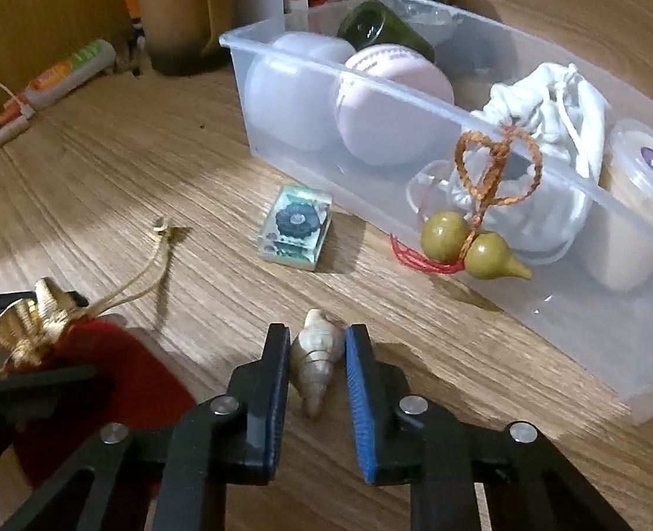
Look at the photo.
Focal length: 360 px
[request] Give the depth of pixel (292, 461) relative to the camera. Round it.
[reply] I'd estimate 11 cm.
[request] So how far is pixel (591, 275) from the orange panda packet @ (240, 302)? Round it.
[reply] I can't spot any orange panda packet.
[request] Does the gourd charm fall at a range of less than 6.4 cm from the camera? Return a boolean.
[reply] false
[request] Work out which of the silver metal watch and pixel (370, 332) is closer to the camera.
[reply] I'd need a view that shows the silver metal watch, and this one doesn't.
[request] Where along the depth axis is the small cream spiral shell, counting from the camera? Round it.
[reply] Approximately 12 cm.
